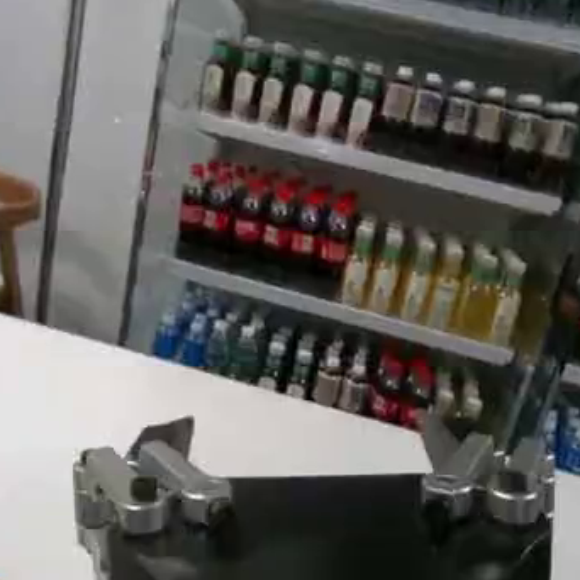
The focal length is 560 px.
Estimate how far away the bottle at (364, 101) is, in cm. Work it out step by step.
True size ≈ 19.2 cm
Edges: (354, 146), (375, 61)
Apparent size = √((375 - 354)² + (146 - 61)²) = 88 px
Distance from the camera = focal length · true size / apparent size = 560 · 19.2 / 88 = 122.2 cm
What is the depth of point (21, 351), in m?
0.61
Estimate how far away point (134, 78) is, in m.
1.91
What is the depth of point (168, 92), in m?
1.24
